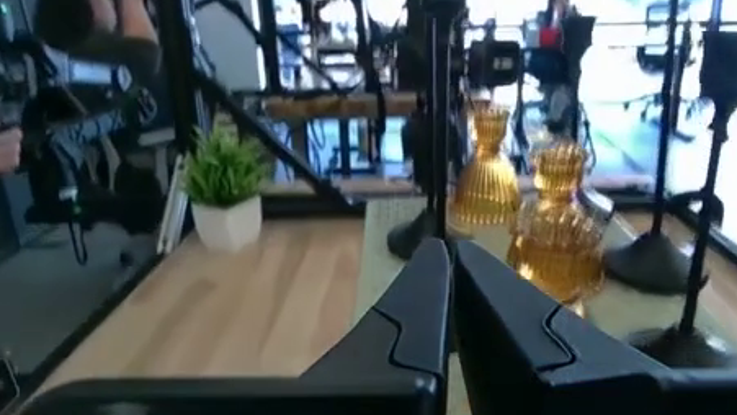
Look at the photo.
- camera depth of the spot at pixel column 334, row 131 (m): 1.990
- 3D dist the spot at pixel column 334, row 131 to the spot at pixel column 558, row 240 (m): 1.700
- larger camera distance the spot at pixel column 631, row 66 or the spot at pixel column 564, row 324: spot at pixel column 631, row 66
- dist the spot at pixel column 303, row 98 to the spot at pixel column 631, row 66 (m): 2.878
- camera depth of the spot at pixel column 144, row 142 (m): 0.995
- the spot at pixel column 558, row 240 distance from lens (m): 0.337
